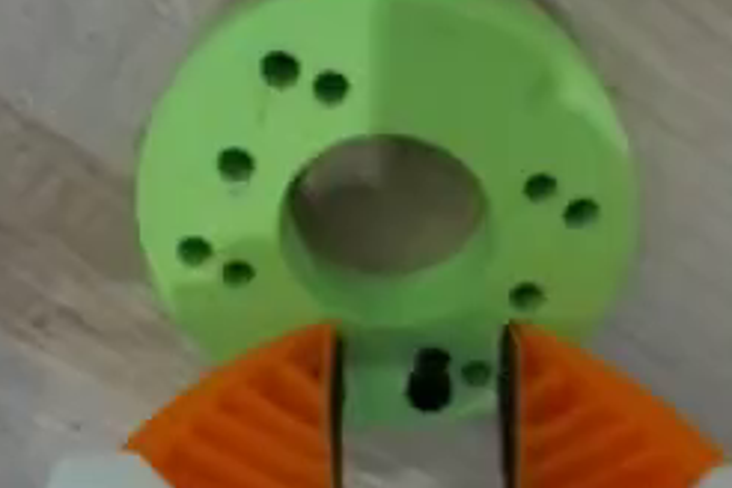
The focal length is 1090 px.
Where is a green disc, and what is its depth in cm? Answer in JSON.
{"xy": [385, 46], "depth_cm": 17.6}
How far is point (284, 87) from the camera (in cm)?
18.0
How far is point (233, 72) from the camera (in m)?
0.18
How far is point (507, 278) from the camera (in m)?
0.20
